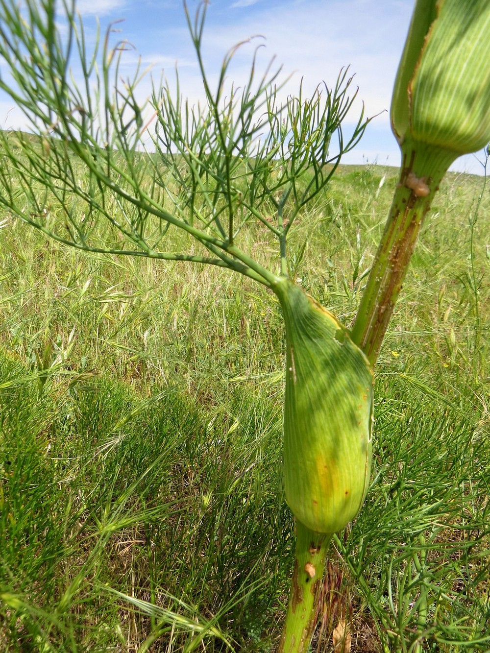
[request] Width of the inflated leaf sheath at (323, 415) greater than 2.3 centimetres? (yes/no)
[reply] Yes.
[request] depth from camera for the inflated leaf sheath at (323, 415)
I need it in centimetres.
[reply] ~26.6 centimetres.
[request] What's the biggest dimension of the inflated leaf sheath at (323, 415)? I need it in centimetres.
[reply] ~10.2 centimetres.
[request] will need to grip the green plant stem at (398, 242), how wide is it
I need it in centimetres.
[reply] ~1.3 centimetres.
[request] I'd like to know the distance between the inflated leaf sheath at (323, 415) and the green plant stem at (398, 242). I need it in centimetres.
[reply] ~7.4 centimetres.
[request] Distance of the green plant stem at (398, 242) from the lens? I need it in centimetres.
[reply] ~26.0 centimetres.
